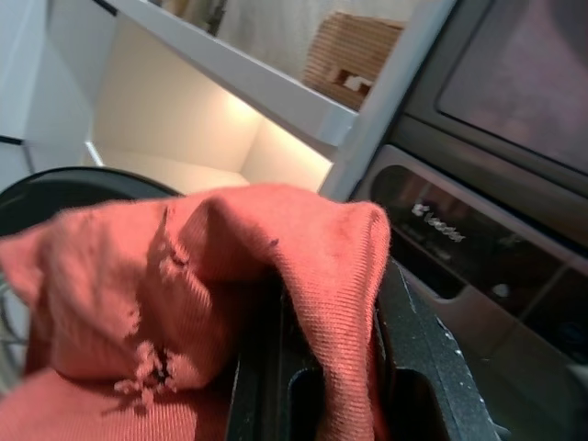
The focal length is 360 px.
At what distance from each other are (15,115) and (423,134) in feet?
5.182

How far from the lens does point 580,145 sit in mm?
250

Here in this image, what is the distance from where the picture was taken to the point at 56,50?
1.172 m

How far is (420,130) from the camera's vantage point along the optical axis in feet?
1.096

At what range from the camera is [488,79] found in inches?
11.62

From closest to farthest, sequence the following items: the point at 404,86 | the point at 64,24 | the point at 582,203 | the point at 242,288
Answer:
the point at 242,288, the point at 582,203, the point at 404,86, the point at 64,24

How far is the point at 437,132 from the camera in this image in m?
0.323

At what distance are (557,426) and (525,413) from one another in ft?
0.063

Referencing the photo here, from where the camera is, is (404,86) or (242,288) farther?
(404,86)

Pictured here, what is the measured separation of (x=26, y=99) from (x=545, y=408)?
5.547 feet

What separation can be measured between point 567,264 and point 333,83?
17.62 inches

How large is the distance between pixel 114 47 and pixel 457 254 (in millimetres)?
850

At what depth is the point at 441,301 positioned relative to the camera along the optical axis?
312 mm

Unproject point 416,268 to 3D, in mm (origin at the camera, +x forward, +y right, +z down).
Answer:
(328, 115, 41)

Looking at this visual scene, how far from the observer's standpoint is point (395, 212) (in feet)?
1.132

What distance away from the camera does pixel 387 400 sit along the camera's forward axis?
0.069 meters

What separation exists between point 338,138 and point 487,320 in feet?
0.687

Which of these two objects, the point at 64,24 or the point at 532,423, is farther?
the point at 64,24

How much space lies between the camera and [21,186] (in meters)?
0.374

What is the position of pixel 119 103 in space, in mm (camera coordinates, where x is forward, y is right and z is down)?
(868, -416, -294)

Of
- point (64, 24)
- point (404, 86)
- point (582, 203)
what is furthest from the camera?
point (64, 24)

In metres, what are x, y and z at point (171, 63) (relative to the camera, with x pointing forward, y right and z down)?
(0.867, -0.291, -0.389)
